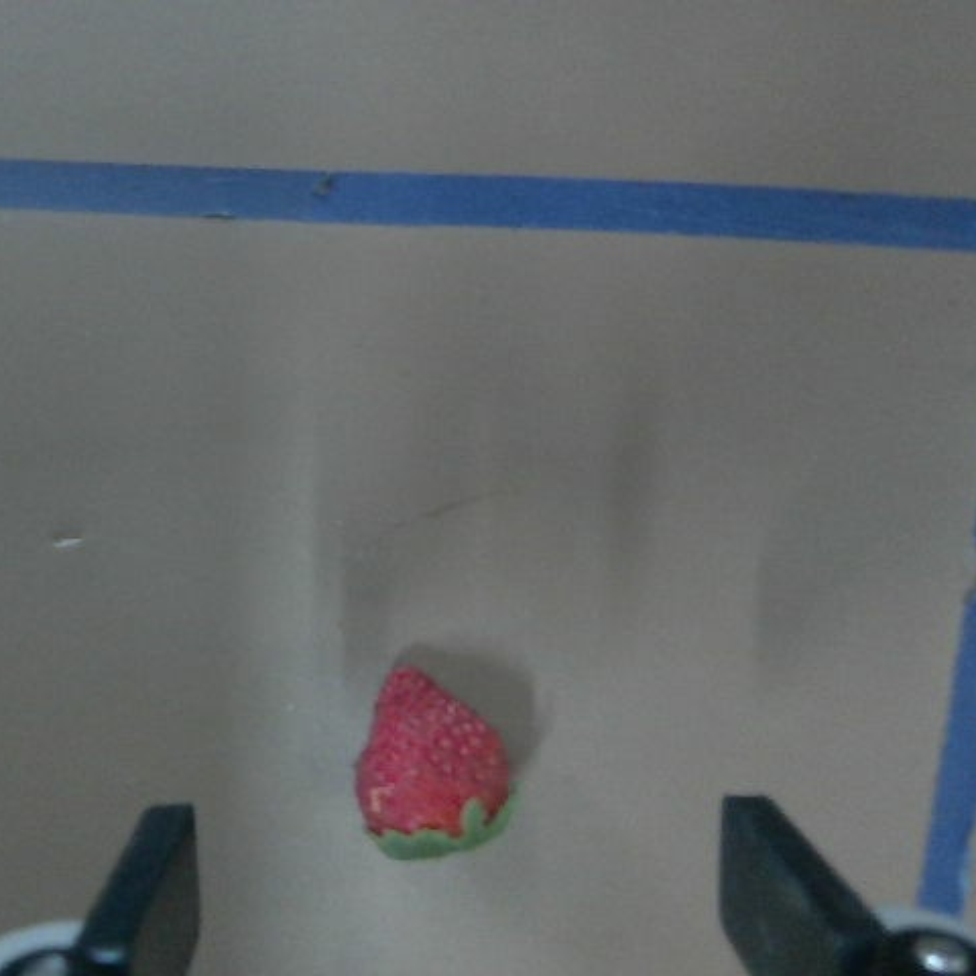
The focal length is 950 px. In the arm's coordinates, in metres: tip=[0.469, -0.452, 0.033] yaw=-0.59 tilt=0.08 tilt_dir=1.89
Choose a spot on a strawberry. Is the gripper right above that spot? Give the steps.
Strawberry: pixel (434, 791)
Where the gripper would land: (452, 806)
Error right in the image ≈ -0.003 m
Error up in the image ≈ 0.002 m
Image right, in the arm's axes = (cos(yaw), sin(yaw)) = (cos(-0.59), sin(-0.59)) = (0.831, -0.556)
Image up, in the arm's axes = (-sin(yaw), cos(yaw)) = (0.556, 0.831)
Move = error right * image right + error up * image up = -0.003 * (0.831, -0.556) + 0.002 * (0.556, 0.831) = (-0.001, 0.003) m
Goal = tip + move = (0.469, -0.452) + (-0.001, 0.003) = (0.468, -0.449) m
Length of the move = sqrt((-0.001)^2 + 0.003^2) = 0.003 m
Lined up (within 0.02 m)? 0.003 < 0.02, so yes
